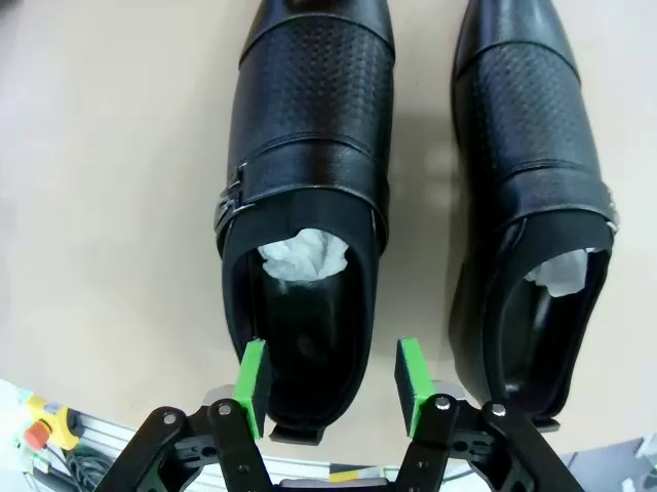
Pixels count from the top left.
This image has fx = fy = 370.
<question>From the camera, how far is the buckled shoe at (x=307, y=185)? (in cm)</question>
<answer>14.1cm</answer>
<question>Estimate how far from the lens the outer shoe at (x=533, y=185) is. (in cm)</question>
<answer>14.3cm</answer>
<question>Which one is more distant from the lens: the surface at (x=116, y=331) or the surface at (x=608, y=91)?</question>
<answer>the surface at (x=116, y=331)</answer>
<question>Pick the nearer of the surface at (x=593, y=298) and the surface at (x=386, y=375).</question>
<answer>the surface at (x=593, y=298)</answer>
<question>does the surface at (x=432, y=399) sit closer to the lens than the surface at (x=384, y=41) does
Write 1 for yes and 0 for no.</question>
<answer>1</answer>
